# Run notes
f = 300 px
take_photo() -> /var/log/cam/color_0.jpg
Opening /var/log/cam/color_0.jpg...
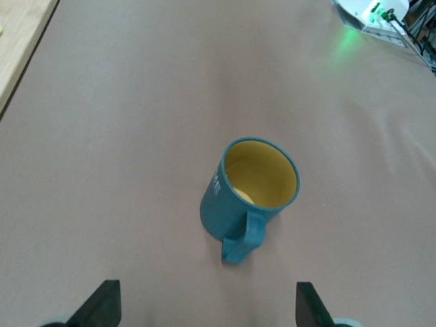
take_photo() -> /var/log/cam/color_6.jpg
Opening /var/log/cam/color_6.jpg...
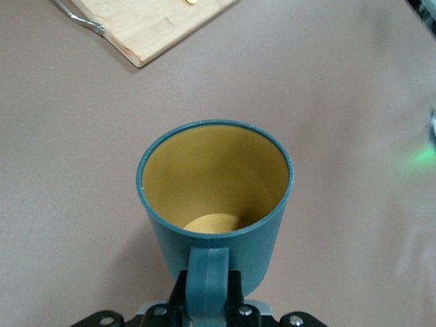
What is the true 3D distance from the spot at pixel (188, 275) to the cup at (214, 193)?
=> Around 3.6 inches, point to point.
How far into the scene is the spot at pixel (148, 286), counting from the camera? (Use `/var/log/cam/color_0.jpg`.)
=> It's about 11.0 inches away.
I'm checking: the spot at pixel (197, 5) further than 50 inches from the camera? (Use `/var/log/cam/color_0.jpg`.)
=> no
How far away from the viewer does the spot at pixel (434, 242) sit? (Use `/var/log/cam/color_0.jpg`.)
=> 16.5 inches from the camera.
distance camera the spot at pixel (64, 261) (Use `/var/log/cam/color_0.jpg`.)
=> The spot at pixel (64, 261) sits about 10.7 inches away.
